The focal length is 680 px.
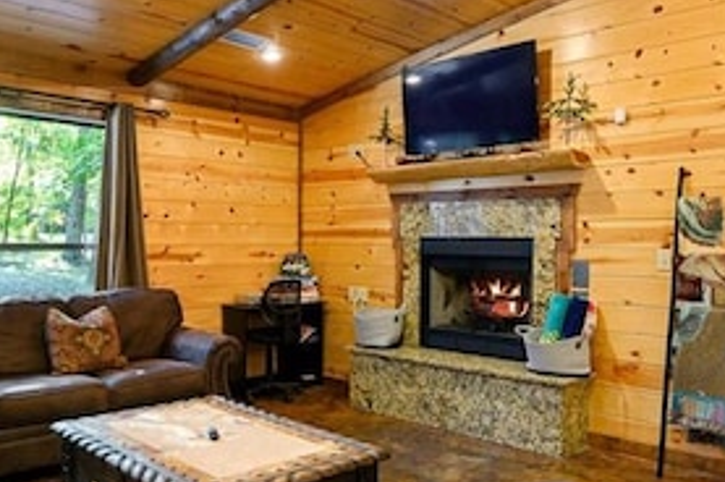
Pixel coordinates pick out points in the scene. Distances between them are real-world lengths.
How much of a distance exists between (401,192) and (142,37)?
208cm

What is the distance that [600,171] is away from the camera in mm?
4079

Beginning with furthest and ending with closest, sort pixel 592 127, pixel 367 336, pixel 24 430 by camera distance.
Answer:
pixel 367 336, pixel 592 127, pixel 24 430

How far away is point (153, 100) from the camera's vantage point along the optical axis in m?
5.06

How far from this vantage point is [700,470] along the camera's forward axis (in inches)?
142

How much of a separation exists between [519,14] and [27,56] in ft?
10.6

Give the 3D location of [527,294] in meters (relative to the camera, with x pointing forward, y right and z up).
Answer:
(4.57, 1.11, -0.36)

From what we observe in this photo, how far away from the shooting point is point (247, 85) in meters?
5.37

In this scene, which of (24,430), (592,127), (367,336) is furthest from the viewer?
(367,336)

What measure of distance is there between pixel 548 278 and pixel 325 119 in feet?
8.05

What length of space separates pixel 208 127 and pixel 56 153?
112cm

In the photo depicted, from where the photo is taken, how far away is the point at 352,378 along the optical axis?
5.03 metres

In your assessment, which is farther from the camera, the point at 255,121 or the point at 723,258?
the point at 255,121

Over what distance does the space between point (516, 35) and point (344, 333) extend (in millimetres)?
2663

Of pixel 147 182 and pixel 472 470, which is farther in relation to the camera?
pixel 147 182

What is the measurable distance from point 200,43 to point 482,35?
189 centimetres

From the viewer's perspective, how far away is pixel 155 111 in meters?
5.09

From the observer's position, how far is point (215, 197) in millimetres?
5451

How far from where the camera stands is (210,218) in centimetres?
541

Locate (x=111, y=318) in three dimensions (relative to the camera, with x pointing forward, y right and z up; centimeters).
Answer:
(428, -156, -48)

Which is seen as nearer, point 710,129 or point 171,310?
point 710,129

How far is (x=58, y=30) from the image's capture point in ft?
13.9

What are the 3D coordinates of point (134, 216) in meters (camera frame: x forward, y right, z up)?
(4.84, -1.59, 0.18)
